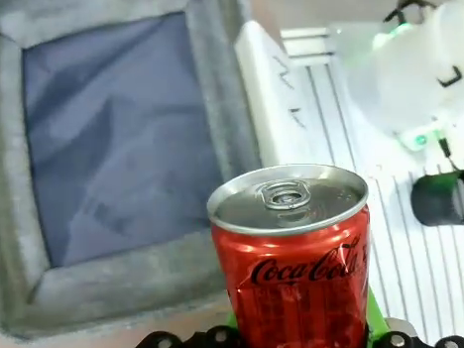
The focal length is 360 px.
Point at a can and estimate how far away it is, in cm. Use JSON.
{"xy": [291, 226], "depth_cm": 9.4}
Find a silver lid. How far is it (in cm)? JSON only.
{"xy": [291, 199], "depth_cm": 11.0}
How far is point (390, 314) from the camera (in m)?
0.502
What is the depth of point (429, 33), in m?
0.341
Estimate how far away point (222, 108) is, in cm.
29.9
